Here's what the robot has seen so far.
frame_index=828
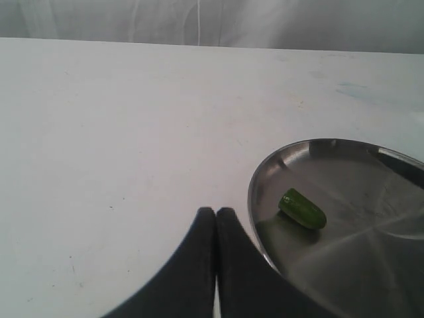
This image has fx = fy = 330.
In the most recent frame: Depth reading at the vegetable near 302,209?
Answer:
0.313 m
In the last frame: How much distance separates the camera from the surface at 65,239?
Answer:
0.287 m
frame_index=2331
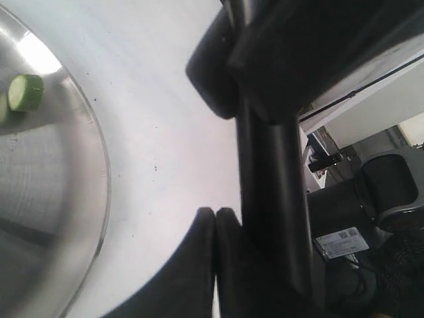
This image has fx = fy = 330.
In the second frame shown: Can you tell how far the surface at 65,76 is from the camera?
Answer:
0.264 m
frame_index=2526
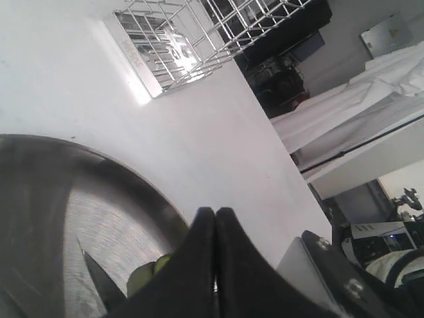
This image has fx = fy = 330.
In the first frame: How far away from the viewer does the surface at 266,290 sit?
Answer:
0.068 m
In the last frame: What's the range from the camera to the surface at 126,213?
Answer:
0.237 m
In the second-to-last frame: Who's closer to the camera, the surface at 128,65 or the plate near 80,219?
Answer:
The plate near 80,219
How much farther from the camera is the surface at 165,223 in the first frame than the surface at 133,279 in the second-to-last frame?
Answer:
0.074 m
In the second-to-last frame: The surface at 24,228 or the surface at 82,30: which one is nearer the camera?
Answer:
The surface at 24,228
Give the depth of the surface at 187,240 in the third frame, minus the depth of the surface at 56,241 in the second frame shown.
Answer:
-0.108 m
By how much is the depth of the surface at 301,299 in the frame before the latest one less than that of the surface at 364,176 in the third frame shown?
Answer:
3.418 m
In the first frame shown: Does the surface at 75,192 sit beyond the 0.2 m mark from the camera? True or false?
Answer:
True
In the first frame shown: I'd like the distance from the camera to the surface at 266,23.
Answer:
0.717 m
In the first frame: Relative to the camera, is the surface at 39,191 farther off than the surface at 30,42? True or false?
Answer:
False
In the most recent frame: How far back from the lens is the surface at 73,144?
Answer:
0.216 m
